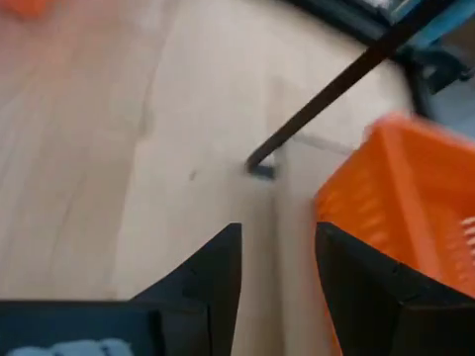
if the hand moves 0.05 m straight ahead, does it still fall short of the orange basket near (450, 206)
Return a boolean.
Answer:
True
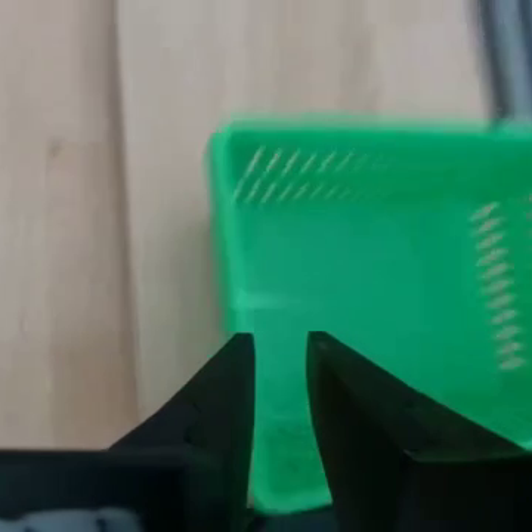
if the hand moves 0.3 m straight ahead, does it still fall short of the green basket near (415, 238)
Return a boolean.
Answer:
False
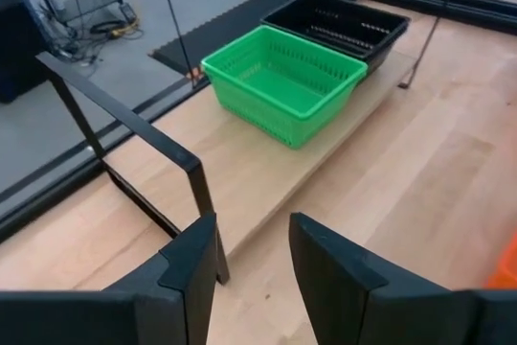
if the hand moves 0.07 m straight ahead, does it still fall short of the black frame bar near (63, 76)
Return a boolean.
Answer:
True
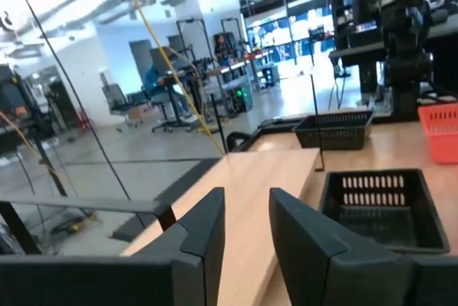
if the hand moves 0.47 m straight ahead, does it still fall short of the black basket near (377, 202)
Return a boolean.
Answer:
False
